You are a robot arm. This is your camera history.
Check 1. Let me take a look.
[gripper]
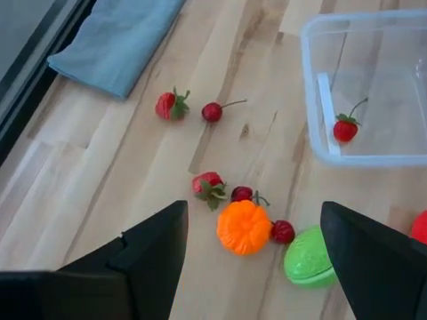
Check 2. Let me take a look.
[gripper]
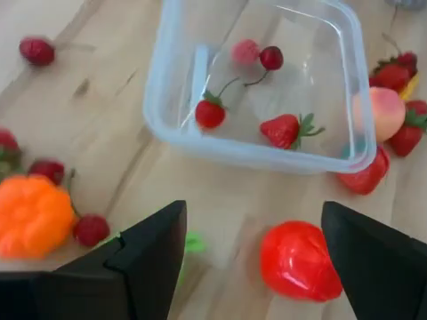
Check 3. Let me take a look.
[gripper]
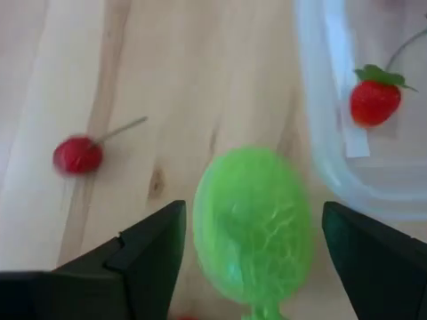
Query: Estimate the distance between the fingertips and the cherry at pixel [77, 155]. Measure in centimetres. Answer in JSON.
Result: {"estimate_cm": 10.2}
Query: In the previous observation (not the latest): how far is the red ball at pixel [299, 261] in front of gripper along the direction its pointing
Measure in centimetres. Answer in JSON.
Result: {"estimate_cm": 6.0}
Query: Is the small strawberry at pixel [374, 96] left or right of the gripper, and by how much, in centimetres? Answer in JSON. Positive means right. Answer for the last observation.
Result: {"right_cm": 6.1}
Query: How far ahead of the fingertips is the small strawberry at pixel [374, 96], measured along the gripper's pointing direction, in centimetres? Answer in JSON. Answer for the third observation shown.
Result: {"estimate_cm": 4.8}
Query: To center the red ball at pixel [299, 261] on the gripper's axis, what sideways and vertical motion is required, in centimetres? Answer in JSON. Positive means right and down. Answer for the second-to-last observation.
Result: {"right_cm": 3.6, "down_cm": 7.1}
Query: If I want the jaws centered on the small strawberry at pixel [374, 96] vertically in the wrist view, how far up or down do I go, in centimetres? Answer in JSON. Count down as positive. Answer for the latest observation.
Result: {"down_cm": -3.8}
